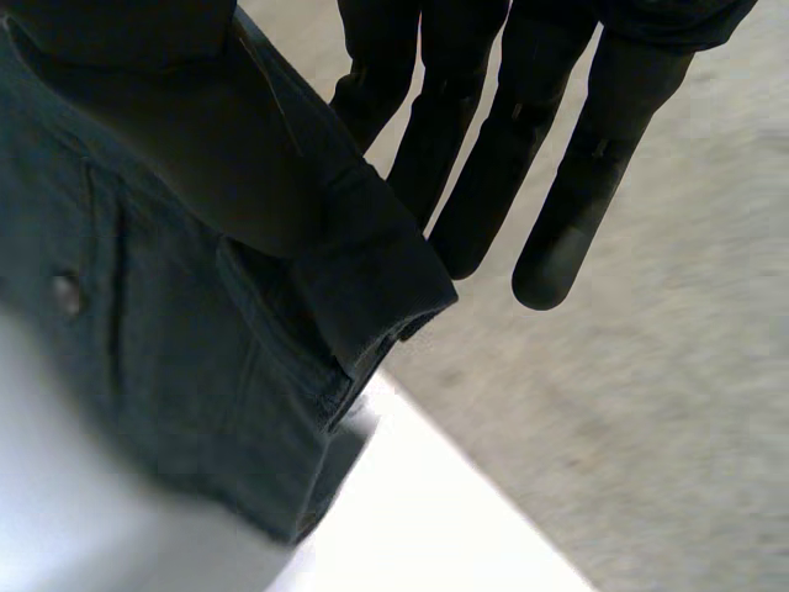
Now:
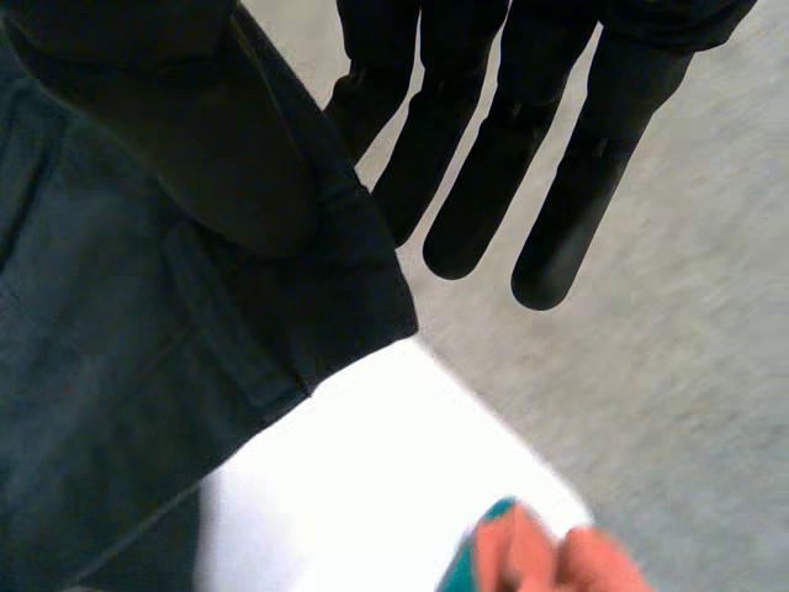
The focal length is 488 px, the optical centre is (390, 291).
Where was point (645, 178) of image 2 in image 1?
[727, 255]
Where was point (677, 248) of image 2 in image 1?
[767, 333]
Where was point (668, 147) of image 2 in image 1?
[754, 223]
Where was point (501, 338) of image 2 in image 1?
[561, 425]
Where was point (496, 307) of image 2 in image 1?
[555, 390]
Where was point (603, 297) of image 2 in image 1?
[680, 385]
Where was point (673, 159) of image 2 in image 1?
[760, 236]
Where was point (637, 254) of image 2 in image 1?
[720, 338]
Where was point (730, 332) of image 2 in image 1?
out of view
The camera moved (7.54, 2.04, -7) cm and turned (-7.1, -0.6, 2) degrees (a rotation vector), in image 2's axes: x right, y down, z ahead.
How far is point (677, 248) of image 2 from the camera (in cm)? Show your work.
Same point in image 1: (767, 333)
Lens distortion: small
With the camera's turn undone = (767, 333) rotated by (7.1, 0.6, -2) degrees = (775, 259)
Disparity in x = 775 − 677 = 98 px
Pixels from centre = 775 − 390 = 385 px
Depth = (focal length × move right − pixels from centre × move ahead) / disparity = (488 × 7.54 − 385 × (-7)) / 98 = (3679.52 − (-2695)) / 98 = 6374.52 / 98 = 65.0 cm
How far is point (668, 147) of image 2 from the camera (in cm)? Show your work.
Same point in image 1: (754, 223)
Lens distortion: small
With the camera's turn undone = (754, 223) rotated by (7.1, 0.6, -2) degrees = (768, 146)
Disparity in x = 768 − 668 = 100 px
Pixels from centre = 768 − 390 = 378 px
Depth = (focal length × move right − pixels from centre × move ahead) / disparity = (488 × 7.54 − 378 × (-7)) / 100 = (3679.52 − (-2646)) / 100 = 6325.52 / 100 = 63.3 cm
